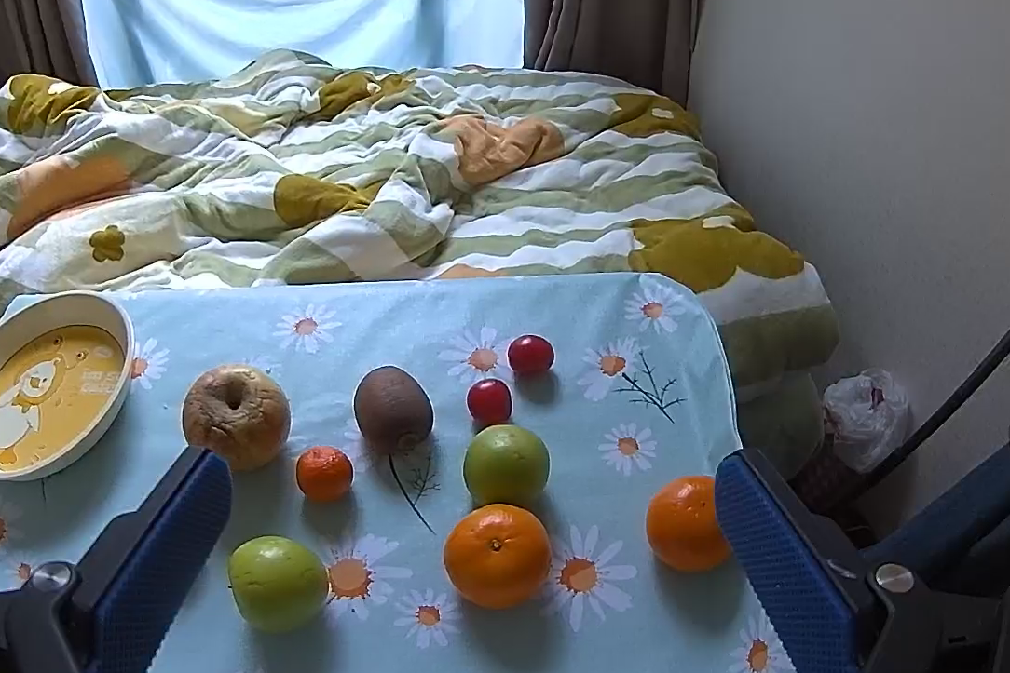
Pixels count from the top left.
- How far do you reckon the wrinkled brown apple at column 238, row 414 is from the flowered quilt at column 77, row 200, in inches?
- The vector from the wrinkled brown apple at column 238, row 414 to the flowered quilt at column 77, row 200 has a length of 32.8 inches.
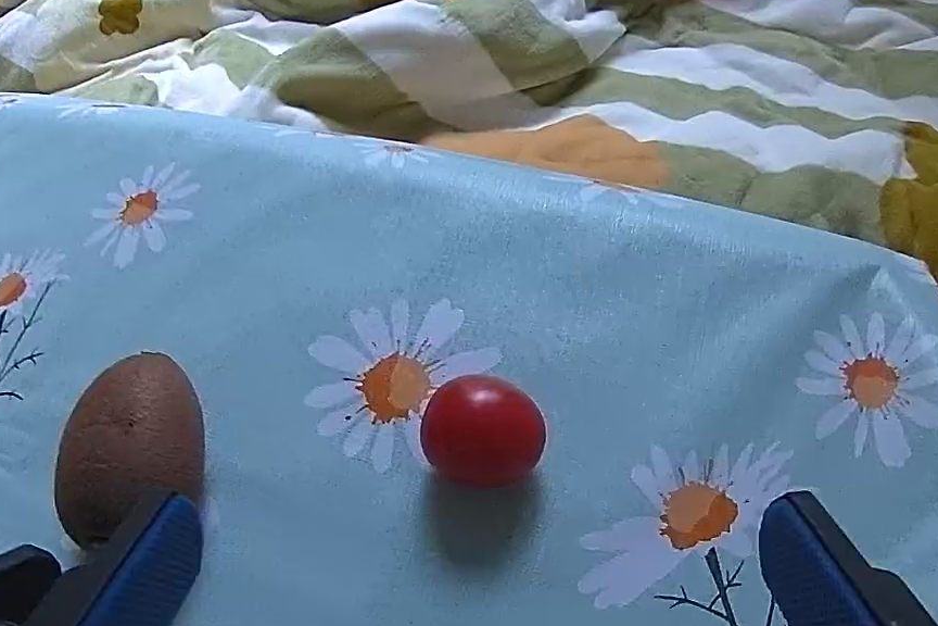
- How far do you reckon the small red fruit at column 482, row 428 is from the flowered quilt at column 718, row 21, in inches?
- The vector from the small red fruit at column 482, row 428 to the flowered quilt at column 718, row 21 has a length of 22.8 inches.
